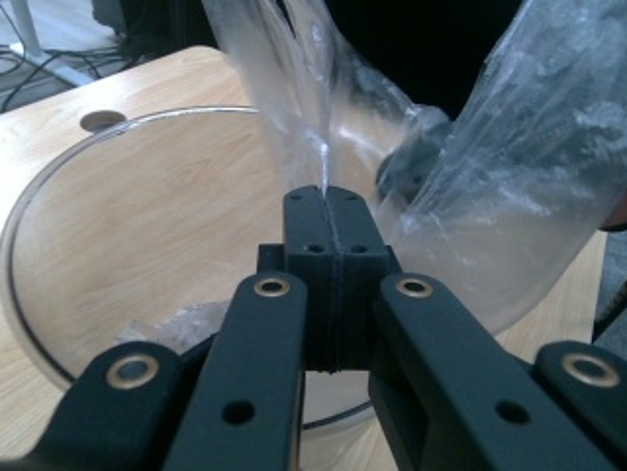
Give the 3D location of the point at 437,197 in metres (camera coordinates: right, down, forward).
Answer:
(0.041, -0.013, 0.144)

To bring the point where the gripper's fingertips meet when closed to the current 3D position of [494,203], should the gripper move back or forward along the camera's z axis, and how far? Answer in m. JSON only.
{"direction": "forward", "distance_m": 0.030}

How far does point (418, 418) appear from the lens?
0.231 ft

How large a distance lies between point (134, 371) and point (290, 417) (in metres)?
0.026

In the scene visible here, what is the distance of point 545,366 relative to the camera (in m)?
0.061

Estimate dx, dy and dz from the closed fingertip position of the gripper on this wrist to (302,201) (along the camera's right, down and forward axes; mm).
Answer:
(-3, -5, 6)

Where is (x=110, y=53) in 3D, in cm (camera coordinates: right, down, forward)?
(-87.1, -77.9, 177.7)

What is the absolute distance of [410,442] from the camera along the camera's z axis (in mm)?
68

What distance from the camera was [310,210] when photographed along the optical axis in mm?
105

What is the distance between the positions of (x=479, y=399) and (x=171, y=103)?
53.4 centimetres

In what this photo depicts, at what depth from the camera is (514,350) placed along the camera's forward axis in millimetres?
330

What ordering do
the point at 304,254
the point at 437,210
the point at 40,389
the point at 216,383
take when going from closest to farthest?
1. the point at 216,383
2. the point at 304,254
3. the point at 437,210
4. the point at 40,389

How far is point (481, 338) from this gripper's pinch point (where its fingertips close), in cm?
5.4

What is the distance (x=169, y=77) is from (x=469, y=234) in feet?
1.731

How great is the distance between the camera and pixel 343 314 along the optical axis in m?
0.089

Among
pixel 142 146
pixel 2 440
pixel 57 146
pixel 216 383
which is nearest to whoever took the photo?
pixel 216 383

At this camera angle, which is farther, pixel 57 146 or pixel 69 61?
pixel 69 61

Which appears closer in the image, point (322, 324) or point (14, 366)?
point (322, 324)

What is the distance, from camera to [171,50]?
1.597m

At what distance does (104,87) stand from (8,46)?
171.2 centimetres

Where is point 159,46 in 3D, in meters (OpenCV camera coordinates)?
(-0.609, -0.748, 1.647)

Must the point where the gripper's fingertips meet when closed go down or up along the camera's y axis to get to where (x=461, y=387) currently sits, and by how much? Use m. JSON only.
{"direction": "down", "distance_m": 0.024}

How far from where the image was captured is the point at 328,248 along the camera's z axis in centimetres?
8.9

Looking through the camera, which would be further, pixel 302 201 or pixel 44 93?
pixel 44 93

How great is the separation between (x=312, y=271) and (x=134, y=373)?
0.039 m

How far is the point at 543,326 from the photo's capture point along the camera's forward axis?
0.350 meters
